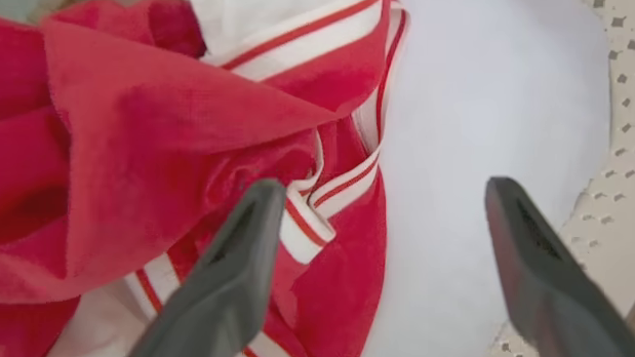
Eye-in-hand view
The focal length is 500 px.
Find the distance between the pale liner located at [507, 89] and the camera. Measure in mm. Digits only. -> 251
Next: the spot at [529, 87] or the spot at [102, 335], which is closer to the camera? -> spot at [102, 335]
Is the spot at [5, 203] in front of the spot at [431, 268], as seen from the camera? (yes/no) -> Yes
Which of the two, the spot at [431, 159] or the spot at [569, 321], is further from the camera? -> spot at [431, 159]
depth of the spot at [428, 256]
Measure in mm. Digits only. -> 255
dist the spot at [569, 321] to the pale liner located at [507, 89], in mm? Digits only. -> 205
